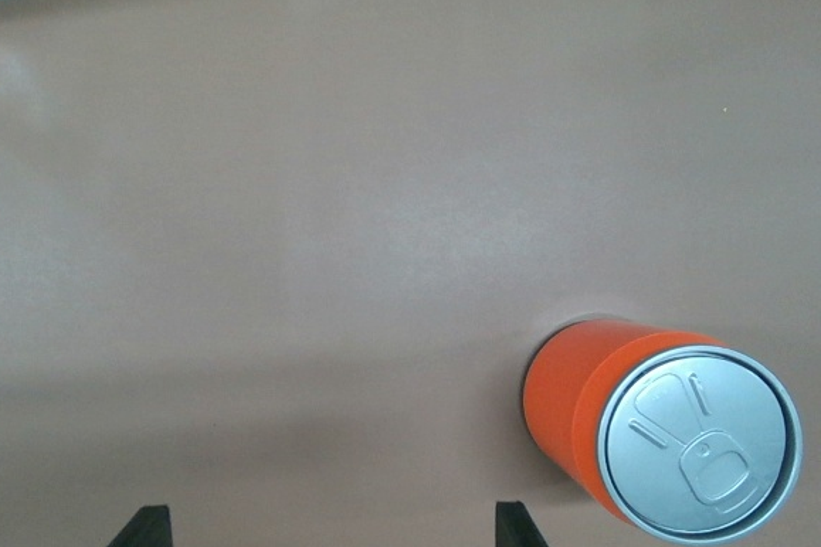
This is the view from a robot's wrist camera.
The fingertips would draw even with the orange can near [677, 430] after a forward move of 271 mm.
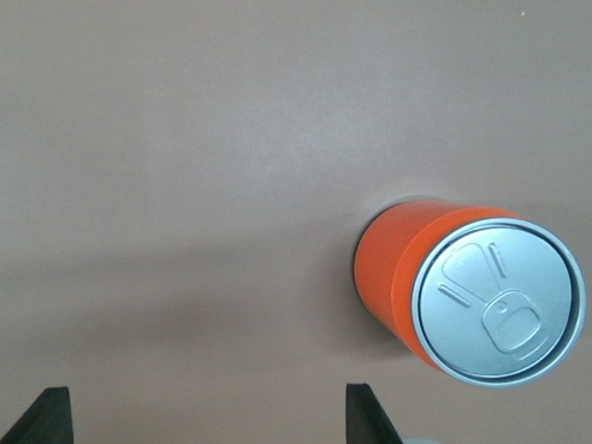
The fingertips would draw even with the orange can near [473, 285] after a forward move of 273 mm.
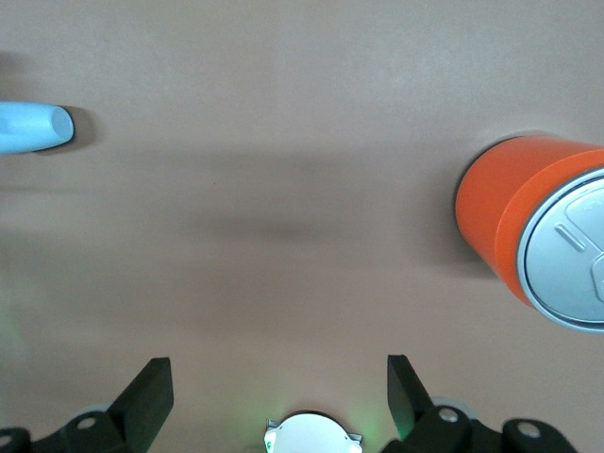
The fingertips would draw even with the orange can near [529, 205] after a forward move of 183 mm.
